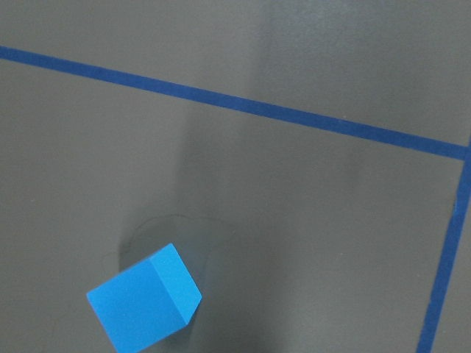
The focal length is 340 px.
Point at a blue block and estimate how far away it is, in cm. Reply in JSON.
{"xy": [151, 301], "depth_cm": 19.7}
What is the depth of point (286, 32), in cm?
25.0
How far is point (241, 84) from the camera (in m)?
0.254
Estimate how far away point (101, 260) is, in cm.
26.7
